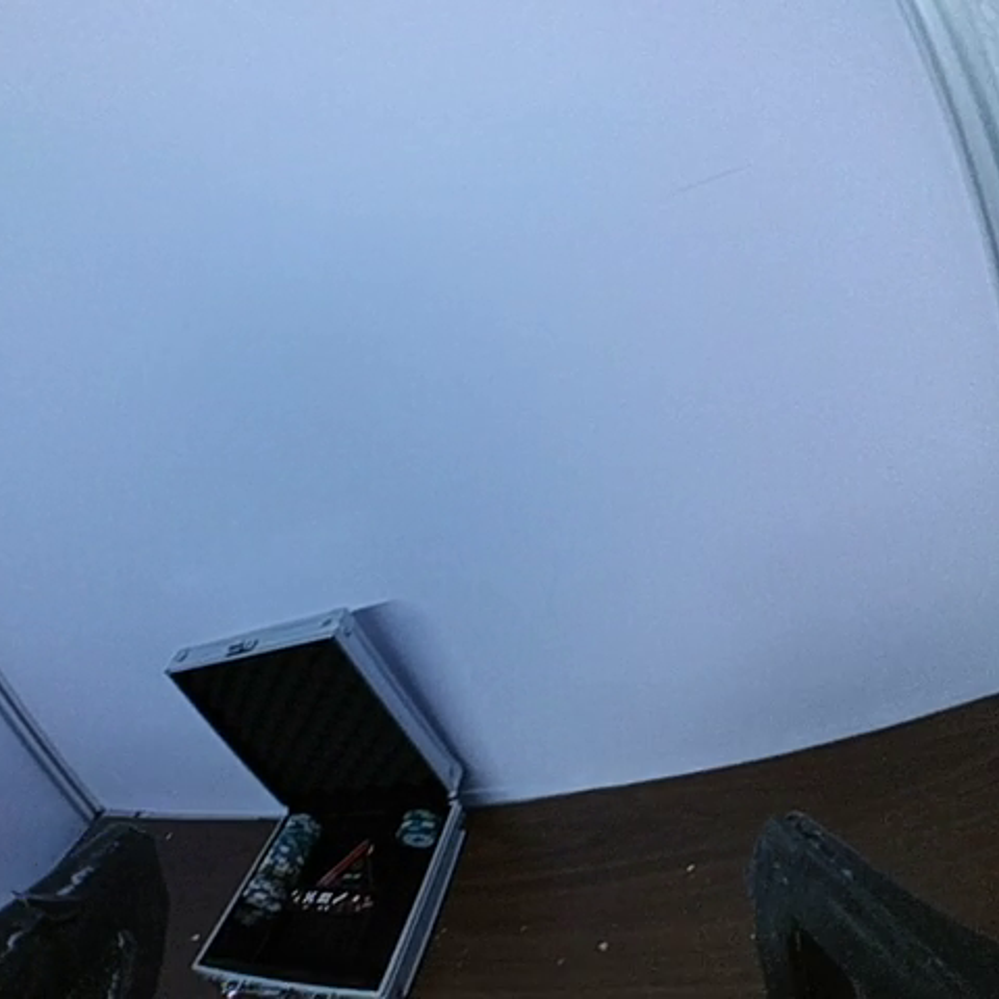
Is the gripper going to be short of the silver case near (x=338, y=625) even after moving 9 inches in the direction it points?
yep
Left or right of the claw is the silver case?
left
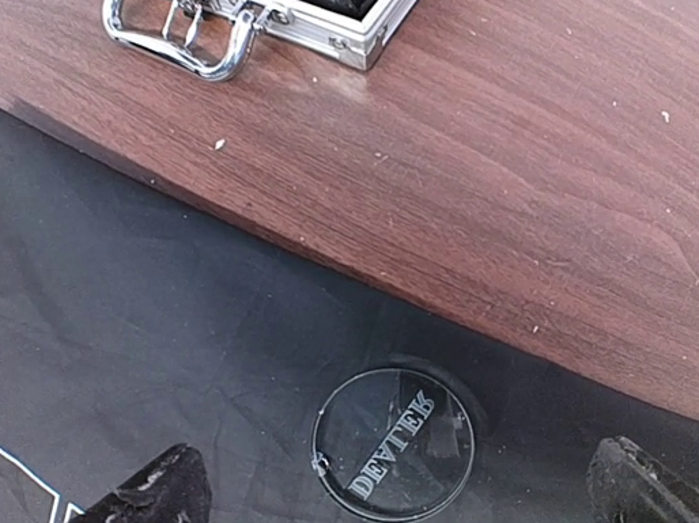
Is the gripper going to be short of the polished handle even after moving 4 inches in the direction it points?
yep
Left or right of the claw is the polished handle?
left
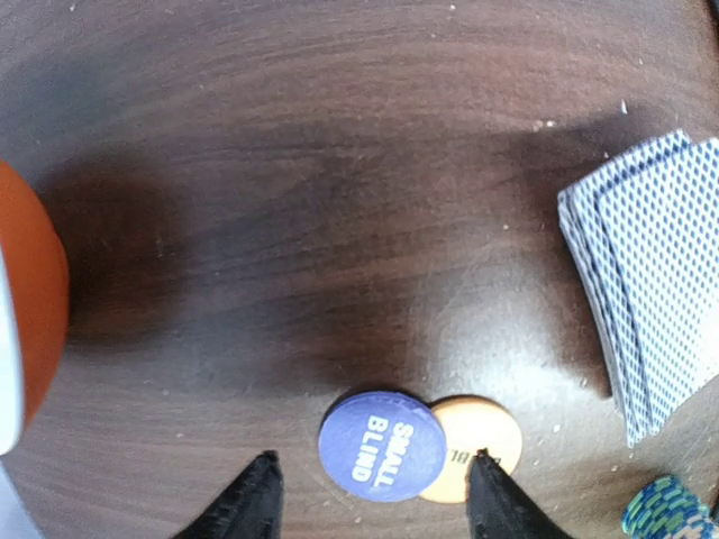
Is the gripper going to be short of the purple button disc even after moving 2 inches in the direction it points?
nope
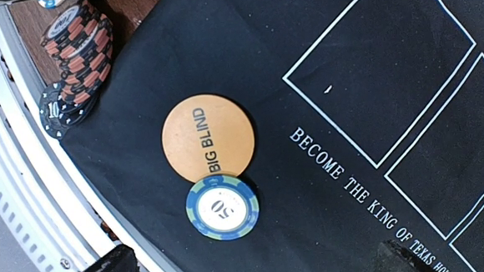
Is the gripper going to be short of the blue chip near (x=223, y=205) even after moving 3.5 inches in the direction it points?
nope
